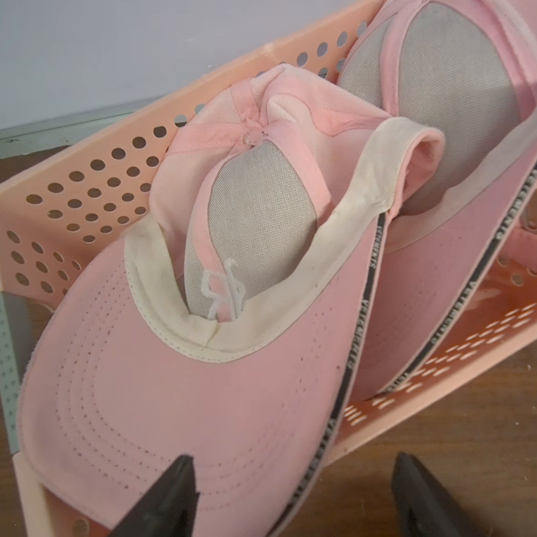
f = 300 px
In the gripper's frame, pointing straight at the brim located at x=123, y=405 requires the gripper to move down.
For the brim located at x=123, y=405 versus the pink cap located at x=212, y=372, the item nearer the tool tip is the pink cap.
